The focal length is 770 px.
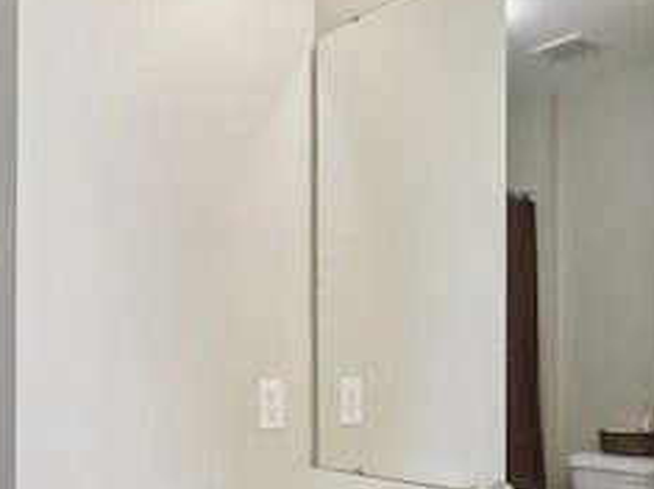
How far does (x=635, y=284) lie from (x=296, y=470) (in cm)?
89

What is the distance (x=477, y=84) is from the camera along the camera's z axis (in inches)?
69.6

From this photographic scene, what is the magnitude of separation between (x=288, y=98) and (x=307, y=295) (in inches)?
19.5

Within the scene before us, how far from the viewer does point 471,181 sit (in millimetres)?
1755

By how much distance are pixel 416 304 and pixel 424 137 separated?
0.38 metres

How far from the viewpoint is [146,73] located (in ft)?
5.69

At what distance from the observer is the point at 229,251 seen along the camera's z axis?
1.83 metres

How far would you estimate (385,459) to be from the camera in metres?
1.77

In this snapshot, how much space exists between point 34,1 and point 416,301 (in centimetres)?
102

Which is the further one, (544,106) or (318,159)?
(318,159)

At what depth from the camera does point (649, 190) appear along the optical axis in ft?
4.78

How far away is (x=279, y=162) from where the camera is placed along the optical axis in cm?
197

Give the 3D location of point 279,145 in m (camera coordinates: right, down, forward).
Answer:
(-0.13, -0.23, 1.98)

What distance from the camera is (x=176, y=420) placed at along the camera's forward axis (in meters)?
1.65

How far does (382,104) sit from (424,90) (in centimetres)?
12

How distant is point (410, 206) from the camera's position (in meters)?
1.86

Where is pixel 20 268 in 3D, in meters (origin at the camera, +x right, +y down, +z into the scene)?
(-0.61, 0.05, 1.48)

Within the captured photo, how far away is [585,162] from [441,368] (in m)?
0.51

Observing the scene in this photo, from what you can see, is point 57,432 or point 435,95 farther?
point 435,95

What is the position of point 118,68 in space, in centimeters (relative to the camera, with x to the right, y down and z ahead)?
(-46, -37, 169)

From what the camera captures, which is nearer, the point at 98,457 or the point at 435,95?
the point at 98,457
